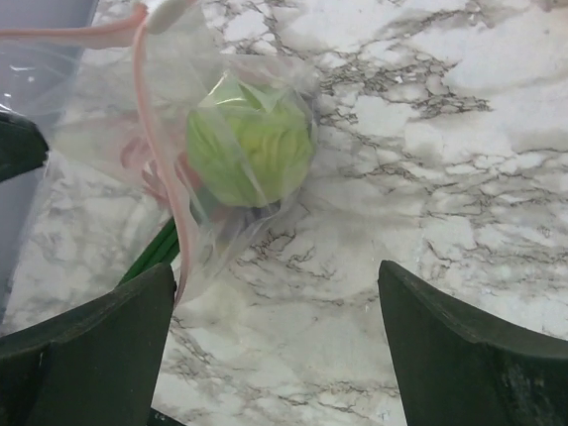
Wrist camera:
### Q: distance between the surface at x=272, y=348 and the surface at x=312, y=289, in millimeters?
72 millimeters

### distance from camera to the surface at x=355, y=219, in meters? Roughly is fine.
0.38 meters

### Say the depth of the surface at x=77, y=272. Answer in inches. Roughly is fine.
20 inches

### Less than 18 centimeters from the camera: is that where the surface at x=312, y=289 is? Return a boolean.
false

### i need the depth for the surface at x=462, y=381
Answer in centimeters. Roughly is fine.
8 centimeters

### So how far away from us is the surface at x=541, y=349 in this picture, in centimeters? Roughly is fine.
6 centimeters

